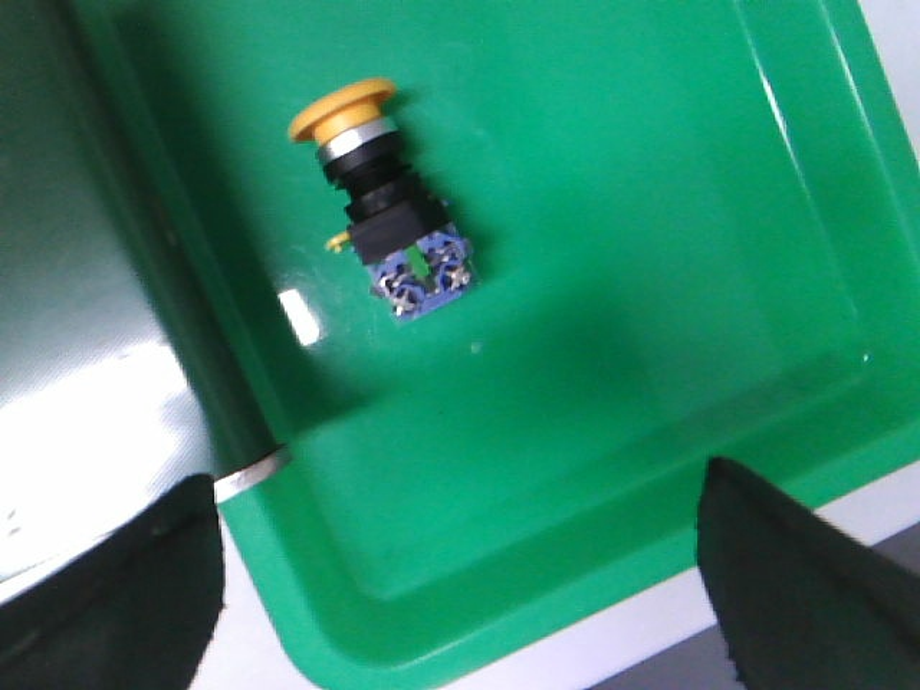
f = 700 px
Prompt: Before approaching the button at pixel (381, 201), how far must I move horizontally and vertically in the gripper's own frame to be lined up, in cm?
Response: It's 2.6cm to the left and 2.9cm up in the gripper's frame.

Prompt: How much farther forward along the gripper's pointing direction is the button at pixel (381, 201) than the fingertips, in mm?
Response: Still 134mm.

